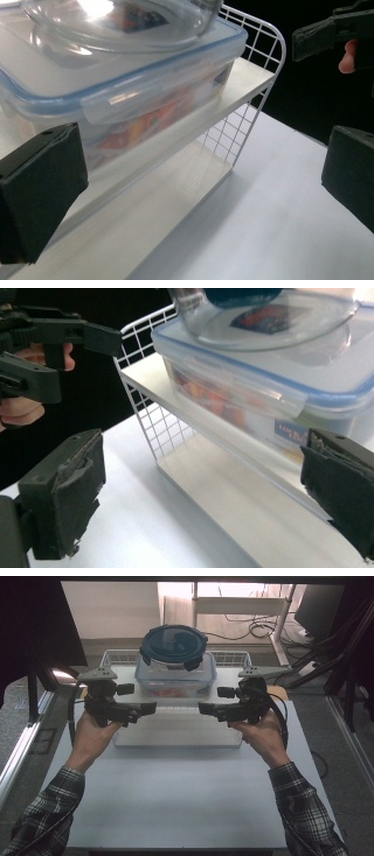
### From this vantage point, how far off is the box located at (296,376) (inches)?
around 5.7 inches

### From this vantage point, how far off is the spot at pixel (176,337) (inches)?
around 8.7 inches

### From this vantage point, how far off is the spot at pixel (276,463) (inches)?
around 7.1 inches

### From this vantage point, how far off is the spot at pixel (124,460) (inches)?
around 19.9 inches

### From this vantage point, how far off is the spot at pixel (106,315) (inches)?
around 44.0 inches

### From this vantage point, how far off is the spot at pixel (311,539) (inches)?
around 12.4 inches

